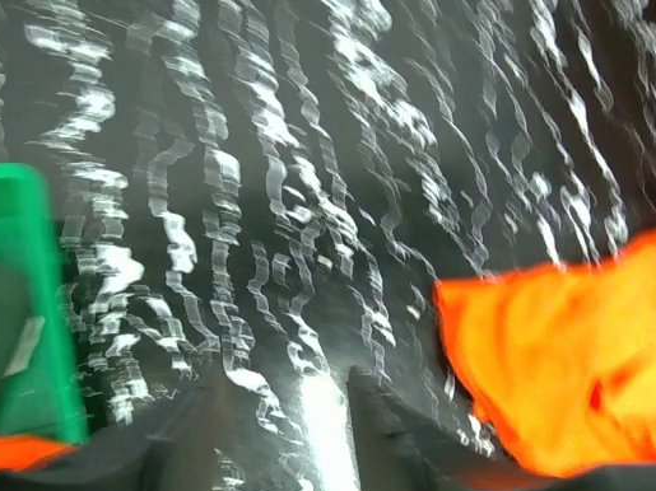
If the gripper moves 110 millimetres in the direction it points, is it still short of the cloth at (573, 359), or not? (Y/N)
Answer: Y
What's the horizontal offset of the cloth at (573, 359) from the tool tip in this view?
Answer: I'd say 246 millimetres right.
